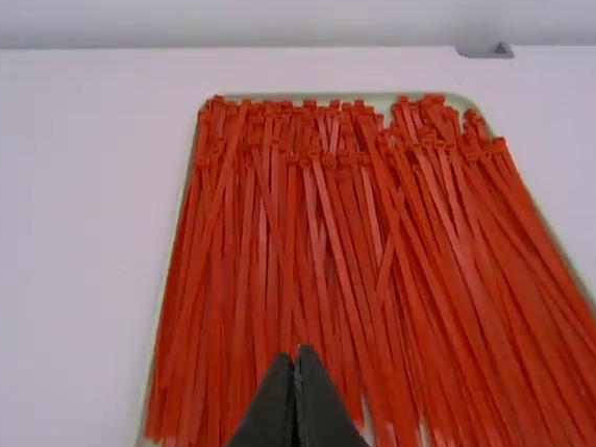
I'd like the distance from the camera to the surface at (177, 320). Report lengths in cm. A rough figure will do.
23 cm
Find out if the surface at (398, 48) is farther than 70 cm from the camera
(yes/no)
no
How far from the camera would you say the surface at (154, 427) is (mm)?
197 mm
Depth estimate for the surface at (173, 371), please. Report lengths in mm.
215 mm
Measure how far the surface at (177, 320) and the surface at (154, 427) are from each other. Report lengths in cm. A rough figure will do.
6 cm
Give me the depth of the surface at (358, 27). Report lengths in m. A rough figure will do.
0.49 m
